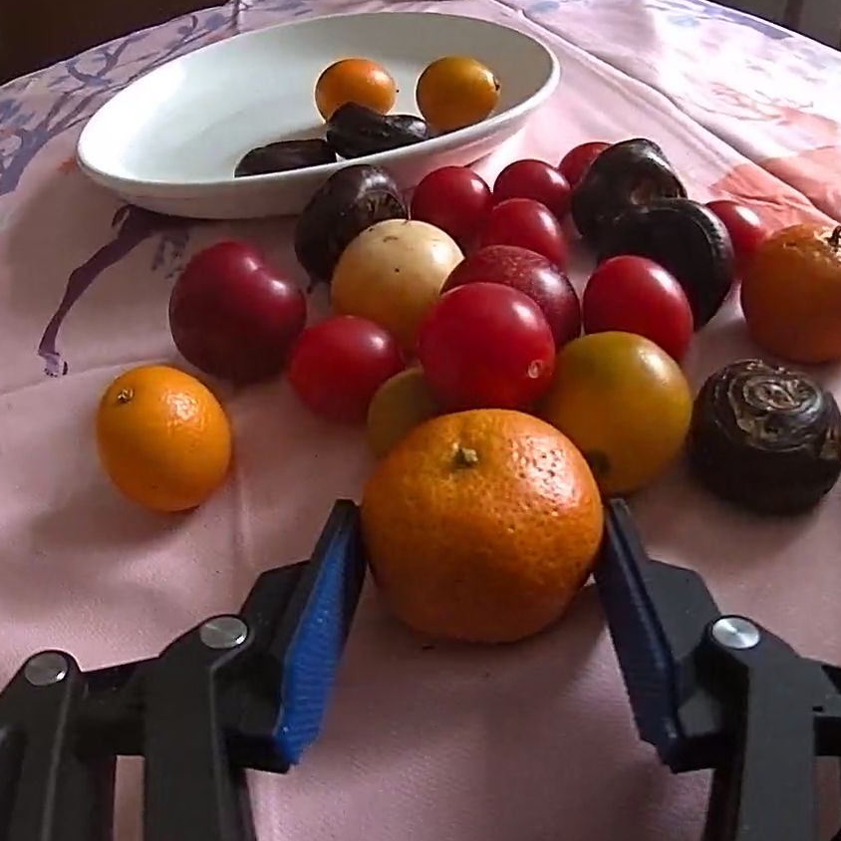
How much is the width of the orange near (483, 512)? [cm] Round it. around 4 cm
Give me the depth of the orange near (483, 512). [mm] around 98 mm
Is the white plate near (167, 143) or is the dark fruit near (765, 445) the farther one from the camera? the white plate
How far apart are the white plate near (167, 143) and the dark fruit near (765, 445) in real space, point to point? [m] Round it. around 0.32 m
